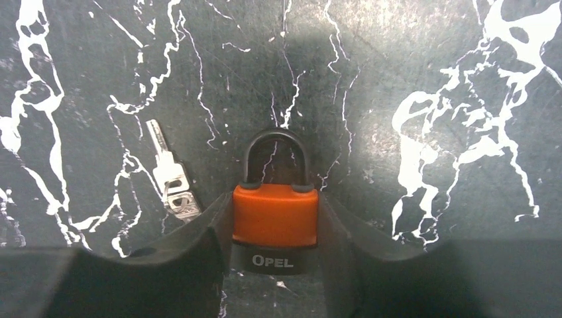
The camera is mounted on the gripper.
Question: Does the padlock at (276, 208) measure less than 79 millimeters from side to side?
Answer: Yes

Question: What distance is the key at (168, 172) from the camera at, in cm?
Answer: That's 15.4 centimeters.

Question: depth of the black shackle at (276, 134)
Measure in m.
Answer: The camera is 0.140 meters from the black shackle at (276, 134).

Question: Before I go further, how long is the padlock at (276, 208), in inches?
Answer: close to 2.7 inches

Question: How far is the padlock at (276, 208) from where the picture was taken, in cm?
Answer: Somewhere near 13.2 centimeters.

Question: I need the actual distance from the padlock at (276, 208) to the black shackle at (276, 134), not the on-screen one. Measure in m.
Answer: Straight line: 0.036 meters.

